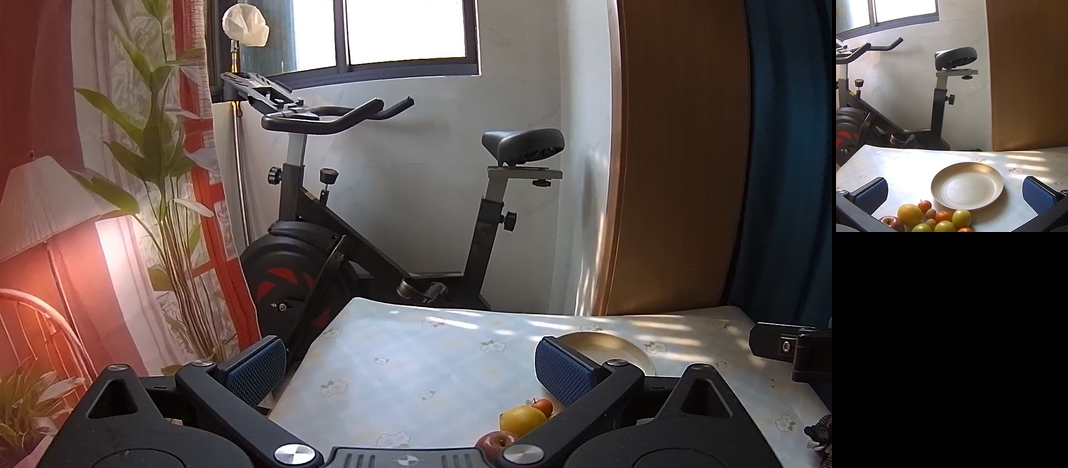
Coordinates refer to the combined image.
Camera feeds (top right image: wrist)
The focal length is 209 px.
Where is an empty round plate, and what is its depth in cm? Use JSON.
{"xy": [967, 193], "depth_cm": 54.1}
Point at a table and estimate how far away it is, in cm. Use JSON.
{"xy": [1061, 166], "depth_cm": 59.2}
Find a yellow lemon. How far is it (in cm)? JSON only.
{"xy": [909, 215], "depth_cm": 43.2}
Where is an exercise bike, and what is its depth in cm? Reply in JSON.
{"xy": [938, 114], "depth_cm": 106.1}
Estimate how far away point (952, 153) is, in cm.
73.6
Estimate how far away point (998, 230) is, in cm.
42.2
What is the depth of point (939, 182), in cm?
57.8
